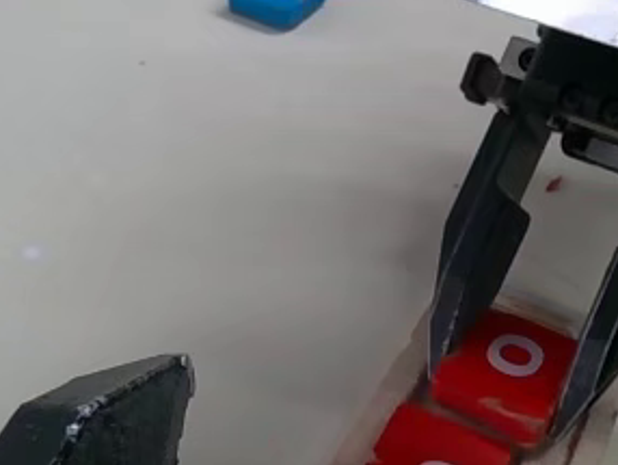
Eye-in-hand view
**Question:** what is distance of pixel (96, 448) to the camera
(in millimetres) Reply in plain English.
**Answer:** Along the camera's viewing axis, pixel (96, 448) is 75 millimetres out.

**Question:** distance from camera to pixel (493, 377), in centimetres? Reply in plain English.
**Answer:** Seen from the camera, pixel (493, 377) lies at a depth of 21.0 centimetres.

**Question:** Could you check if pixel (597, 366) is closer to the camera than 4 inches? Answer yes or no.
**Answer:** no

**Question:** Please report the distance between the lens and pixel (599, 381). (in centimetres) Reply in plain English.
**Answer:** The estimated depth of pixel (599, 381) from the camera is 19.1 centimetres.

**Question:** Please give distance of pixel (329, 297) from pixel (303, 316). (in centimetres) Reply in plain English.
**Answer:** Between pixel (329, 297) and pixel (303, 316), the distance is 1.0 centimetres.

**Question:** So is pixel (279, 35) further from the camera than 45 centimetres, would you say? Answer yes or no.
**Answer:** no

